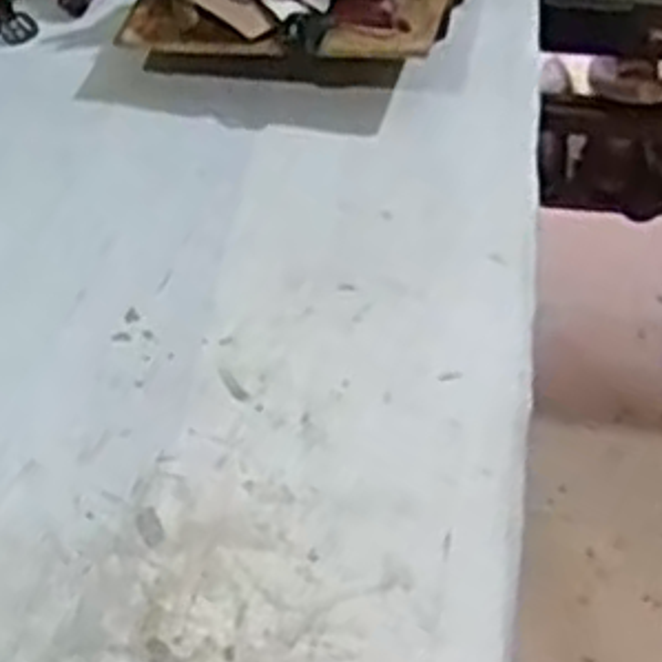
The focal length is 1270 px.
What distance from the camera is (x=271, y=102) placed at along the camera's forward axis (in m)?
1.072

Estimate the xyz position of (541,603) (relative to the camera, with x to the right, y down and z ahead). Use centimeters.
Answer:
(26.6, 34.9, 164.5)

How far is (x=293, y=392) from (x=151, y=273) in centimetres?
15.7

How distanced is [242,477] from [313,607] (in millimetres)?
107

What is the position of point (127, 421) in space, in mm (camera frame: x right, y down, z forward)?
(-135, 60, 829)

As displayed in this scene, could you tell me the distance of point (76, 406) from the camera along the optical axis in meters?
0.839

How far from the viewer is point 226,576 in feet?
2.442

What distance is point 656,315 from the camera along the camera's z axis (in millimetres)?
2112

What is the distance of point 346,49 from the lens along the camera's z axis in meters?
1.040

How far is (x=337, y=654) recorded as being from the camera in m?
0.708

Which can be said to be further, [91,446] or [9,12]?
[9,12]

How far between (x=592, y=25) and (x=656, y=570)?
68.8 centimetres

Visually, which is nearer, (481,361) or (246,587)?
(246,587)

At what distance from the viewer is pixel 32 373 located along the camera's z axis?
0.855m

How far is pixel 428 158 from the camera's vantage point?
1.045 meters

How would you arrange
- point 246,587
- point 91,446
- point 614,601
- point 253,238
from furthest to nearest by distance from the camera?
point 614,601 → point 253,238 → point 91,446 → point 246,587

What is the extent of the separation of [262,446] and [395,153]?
0.322m

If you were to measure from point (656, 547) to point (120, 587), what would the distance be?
3.695ft

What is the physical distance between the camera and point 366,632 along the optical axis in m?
0.719

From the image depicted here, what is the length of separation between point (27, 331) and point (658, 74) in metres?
1.034

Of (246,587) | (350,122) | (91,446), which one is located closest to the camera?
(246,587)

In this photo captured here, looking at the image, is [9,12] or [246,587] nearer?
[246,587]

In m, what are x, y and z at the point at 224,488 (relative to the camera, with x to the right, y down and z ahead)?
(-0.067, 0.099, 0.793)
